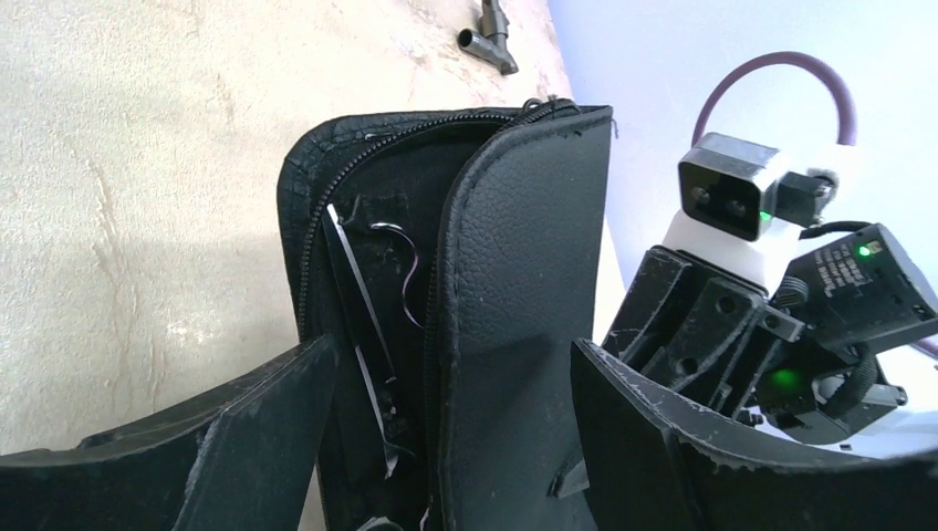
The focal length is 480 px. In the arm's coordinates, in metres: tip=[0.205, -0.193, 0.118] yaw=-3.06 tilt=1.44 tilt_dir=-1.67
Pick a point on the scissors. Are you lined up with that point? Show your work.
Scissors: pixel (373, 353)
Spot straight below the gripper: (450, 347)
Error right in the picture: about -0.017 m
Error up in the picture: about -0.003 m
Picture right, in the arm's axes = (cos(yaw), sin(yaw)) = (cos(-3.06), sin(-3.06)) = (-0.997, -0.082)
Picture up, in the arm's axes = (-sin(yaw), cos(yaw)) = (0.082, -0.997)
Move = error right * picture right + error up * picture up = -0.017 * (-0.997, -0.082) + (-0.003) * (0.082, -0.997) = (0.017, 0.004) m
Target = tip + move = (0.205, -0.193) + (0.017, 0.004) = (0.222, -0.189) m
Distance to move = sqrt(0.017^2 + 0.004^2) = 0.017 m
Lined up (within 0.02 m)? 0.017 < 0.02, so yes
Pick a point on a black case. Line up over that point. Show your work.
Black case: pixel (483, 177)
Spot straight below the gripper: (450, 347)
Error right in the picture: about -0.034 m, ignoring height (the point only appears right of the landing spot because of the viewpoint)
Error up in the picture: about 0.027 m
Picture right, in the arm's axes = (cos(yaw), sin(yaw)) = (cos(-3.06), sin(-3.06)) = (-0.997, -0.082)
Picture up, in the arm's axes = (-sin(yaw), cos(yaw)) = (0.082, -0.997)
Move = error right * picture right + error up * picture up = -0.034 * (-0.997, -0.082) + 0.027 * (0.082, -0.997) = (0.036, -0.024) m
Target = tip + move = (0.205, -0.193) + (0.036, -0.024) = (0.241, -0.217) m
Distance to move = sqrt(0.036^2 + (-0.024)^2) = 0.043 m
Lined up already (within 0.02 m)? 0.043 >= 0.02, so no
